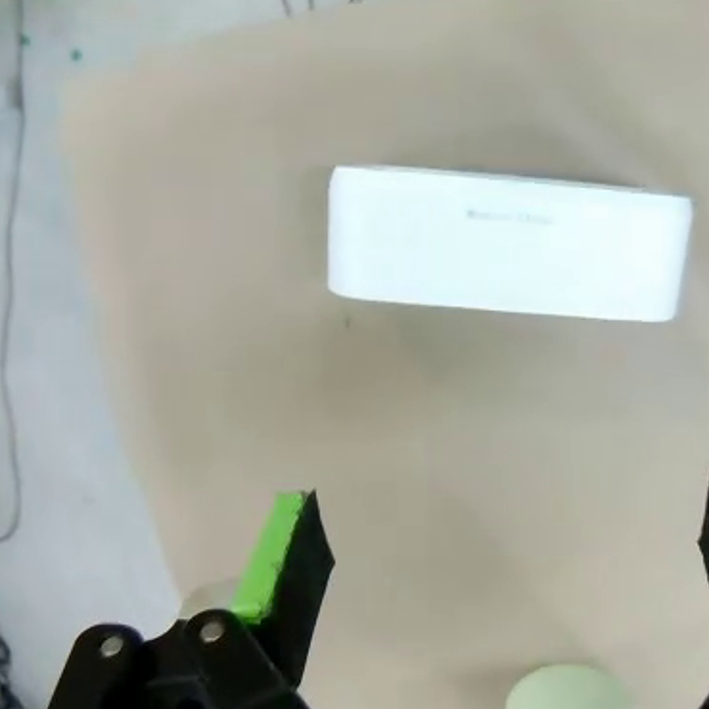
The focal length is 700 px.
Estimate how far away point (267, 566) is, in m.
0.115
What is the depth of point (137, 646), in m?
0.092
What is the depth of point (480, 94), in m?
0.307
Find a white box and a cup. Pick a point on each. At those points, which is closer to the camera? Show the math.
White box: pixel (504, 244), depth ≈ 24.5 cm
Cup: pixel (564, 704), depth ≈ 32.0 cm
Comparison: 24.5 < 32.0
Closer: white box
